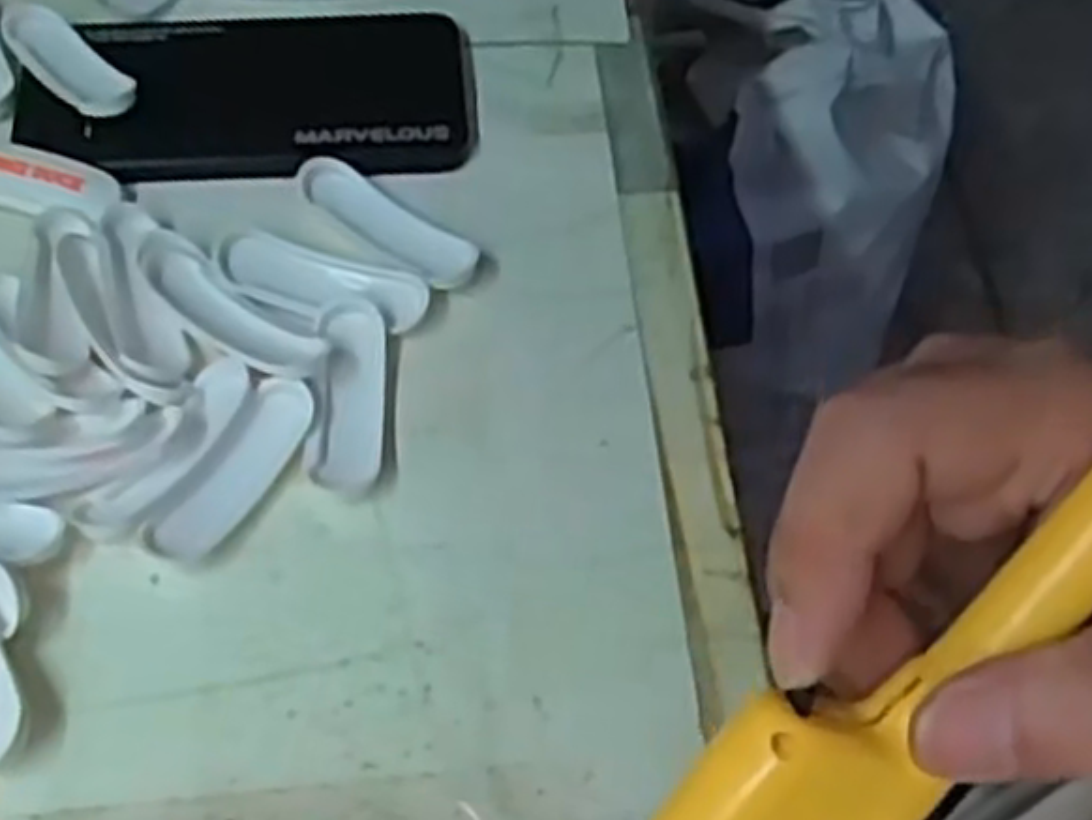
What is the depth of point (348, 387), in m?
0.405
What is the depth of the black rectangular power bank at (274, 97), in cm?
47.6
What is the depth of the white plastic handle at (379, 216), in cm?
44.1
